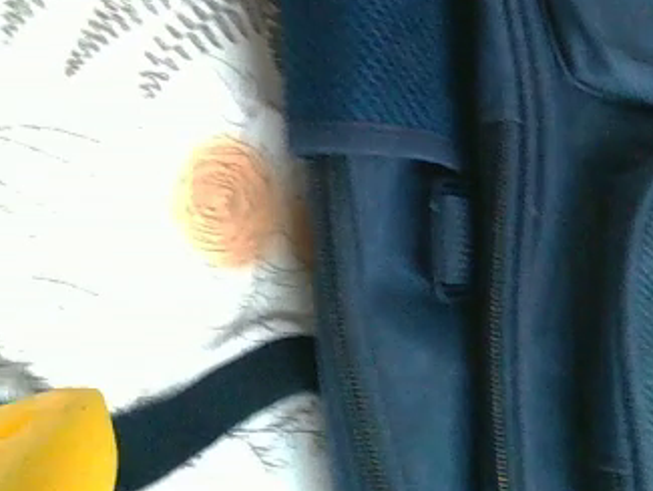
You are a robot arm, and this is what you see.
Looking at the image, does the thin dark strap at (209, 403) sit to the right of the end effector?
No.
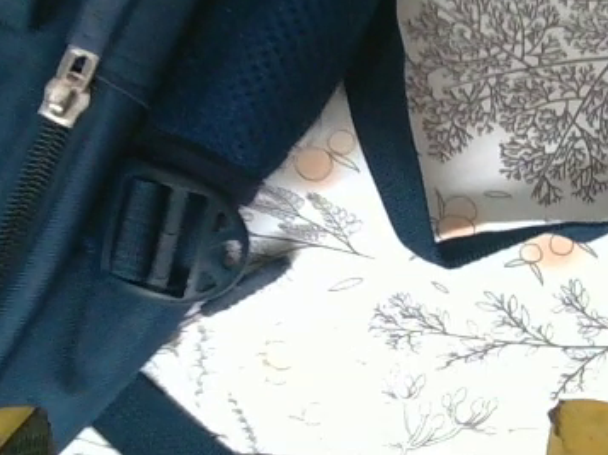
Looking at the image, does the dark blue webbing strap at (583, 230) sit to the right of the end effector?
Yes.
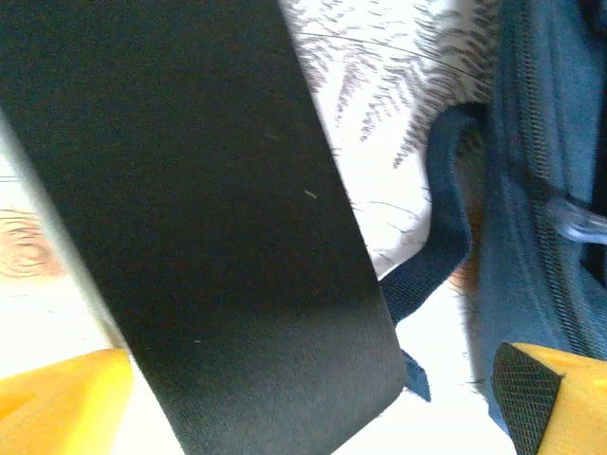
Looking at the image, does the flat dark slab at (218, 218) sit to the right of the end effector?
No.
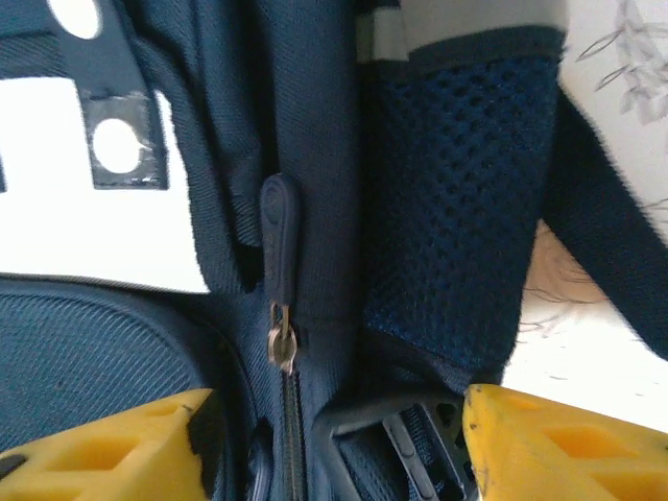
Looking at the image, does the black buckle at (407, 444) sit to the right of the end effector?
Yes.
